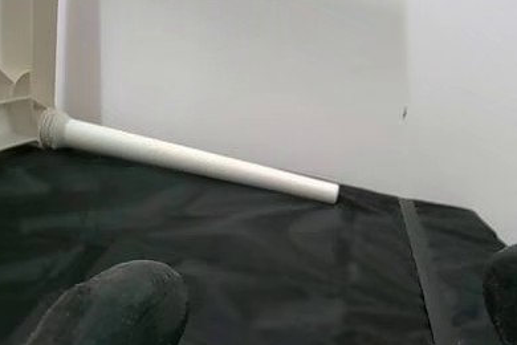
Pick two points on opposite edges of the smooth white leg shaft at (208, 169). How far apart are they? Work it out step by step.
Actual size ≈ 38.4 cm
Opposite edges: (40, 125), (334, 202)
Size in the image = √((334 - 40)² + (202 - 125)²) = 304 px
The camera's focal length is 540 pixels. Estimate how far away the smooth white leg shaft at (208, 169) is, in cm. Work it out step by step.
Depth = focal length × actual size / size in the image = 540 × 38.4 / 304 = 68.2 cm
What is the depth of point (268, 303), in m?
0.435
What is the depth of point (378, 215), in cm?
70.3
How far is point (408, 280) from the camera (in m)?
0.533
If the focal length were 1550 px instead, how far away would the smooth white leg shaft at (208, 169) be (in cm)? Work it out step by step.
Depth = focal length × actual size / size in the image = 1550 × 38.4 / 304 = 195.8 cm
